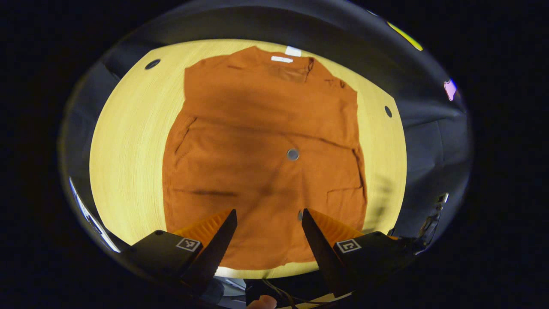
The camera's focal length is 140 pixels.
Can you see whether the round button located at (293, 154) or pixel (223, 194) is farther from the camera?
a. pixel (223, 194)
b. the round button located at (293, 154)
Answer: b
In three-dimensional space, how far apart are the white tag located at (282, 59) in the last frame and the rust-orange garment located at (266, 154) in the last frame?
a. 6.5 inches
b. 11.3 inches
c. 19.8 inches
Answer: b
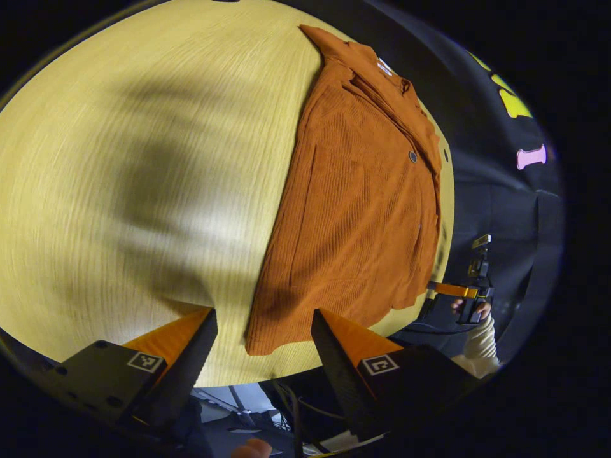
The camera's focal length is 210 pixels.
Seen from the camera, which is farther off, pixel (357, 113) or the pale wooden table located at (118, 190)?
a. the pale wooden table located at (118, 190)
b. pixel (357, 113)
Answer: b
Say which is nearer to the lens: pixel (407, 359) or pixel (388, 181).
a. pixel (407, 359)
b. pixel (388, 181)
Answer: a
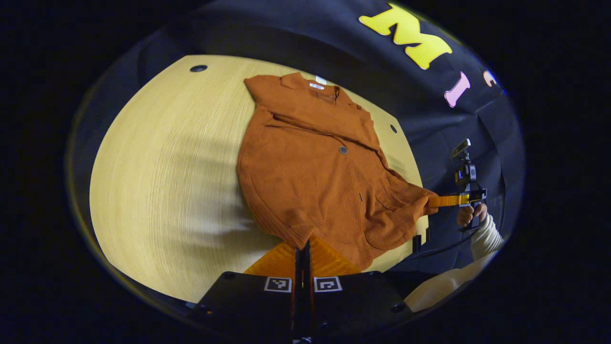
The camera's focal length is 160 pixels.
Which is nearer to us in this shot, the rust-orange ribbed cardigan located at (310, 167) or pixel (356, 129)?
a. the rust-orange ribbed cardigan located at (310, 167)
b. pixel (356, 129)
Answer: a
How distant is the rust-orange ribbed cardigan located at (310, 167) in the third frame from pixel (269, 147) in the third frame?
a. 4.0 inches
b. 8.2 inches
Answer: a
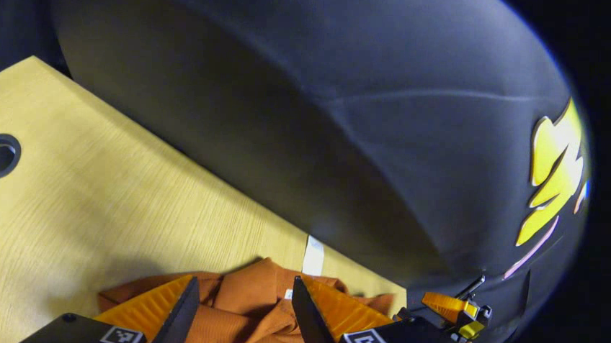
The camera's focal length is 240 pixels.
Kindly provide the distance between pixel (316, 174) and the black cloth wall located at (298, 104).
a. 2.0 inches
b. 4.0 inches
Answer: b
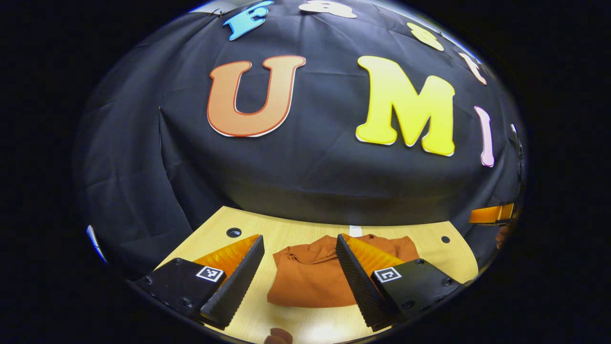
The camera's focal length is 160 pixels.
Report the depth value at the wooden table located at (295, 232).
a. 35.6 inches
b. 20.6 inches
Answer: b
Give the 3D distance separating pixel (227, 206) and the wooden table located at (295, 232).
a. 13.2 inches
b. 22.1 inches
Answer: a
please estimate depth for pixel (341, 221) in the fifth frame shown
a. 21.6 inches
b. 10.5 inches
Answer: a
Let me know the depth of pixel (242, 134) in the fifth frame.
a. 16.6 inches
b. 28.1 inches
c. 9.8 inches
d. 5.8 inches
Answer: a
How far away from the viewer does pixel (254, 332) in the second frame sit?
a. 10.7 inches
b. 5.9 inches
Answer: b
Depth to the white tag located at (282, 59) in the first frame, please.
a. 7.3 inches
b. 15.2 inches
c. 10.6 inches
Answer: c
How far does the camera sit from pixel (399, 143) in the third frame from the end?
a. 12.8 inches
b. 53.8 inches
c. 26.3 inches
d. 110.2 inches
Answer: c
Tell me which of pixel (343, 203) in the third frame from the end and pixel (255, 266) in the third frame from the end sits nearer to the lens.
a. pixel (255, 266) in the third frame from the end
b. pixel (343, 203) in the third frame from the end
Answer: a
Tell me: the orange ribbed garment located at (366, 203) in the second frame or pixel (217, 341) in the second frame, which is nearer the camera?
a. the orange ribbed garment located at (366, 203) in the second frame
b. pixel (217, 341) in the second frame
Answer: b
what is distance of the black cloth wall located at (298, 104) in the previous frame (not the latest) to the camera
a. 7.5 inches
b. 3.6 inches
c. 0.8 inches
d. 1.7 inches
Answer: a
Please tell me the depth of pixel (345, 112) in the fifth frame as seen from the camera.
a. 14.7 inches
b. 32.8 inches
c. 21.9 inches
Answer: a
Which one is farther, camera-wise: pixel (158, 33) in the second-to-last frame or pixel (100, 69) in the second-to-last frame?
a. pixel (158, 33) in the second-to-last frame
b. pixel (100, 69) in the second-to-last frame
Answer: b
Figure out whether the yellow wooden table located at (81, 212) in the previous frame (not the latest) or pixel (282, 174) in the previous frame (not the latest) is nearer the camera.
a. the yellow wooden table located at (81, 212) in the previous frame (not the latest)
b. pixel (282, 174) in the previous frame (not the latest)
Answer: a
